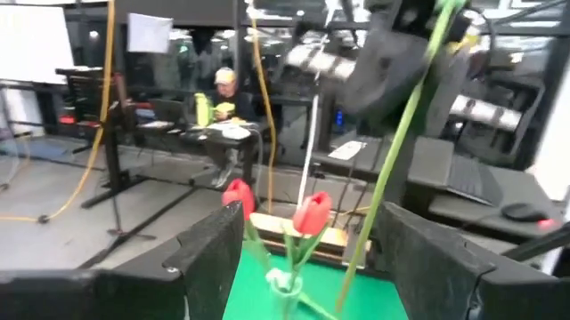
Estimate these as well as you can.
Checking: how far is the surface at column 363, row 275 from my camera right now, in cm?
Estimated at 64.7 centimetres.
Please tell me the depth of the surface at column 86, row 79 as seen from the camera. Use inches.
The surface at column 86, row 79 sits about 77.1 inches away.
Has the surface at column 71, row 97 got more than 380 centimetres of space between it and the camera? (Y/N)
N
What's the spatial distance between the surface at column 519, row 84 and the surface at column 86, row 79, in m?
Roughly 2.391 metres in a straight line.
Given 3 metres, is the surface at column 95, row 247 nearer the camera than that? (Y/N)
Y
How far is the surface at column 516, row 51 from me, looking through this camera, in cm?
284.0 centimetres from the camera.
